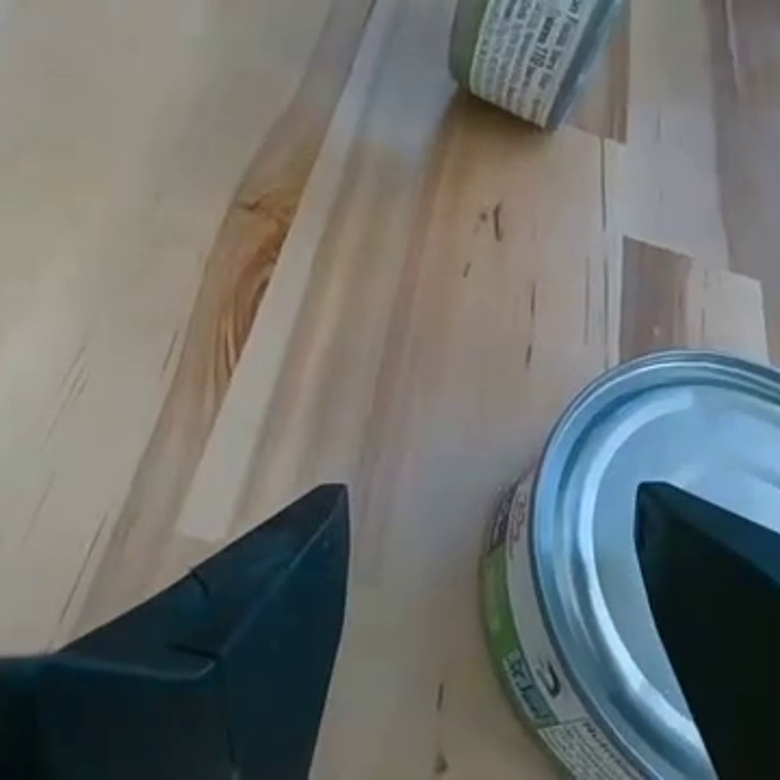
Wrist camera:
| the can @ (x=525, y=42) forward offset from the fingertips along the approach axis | 11 cm |
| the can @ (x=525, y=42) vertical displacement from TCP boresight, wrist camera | Up: 8 cm |
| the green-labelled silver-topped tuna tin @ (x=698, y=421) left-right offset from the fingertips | Right: 4 cm |
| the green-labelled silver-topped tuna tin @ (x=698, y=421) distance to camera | 13 cm |
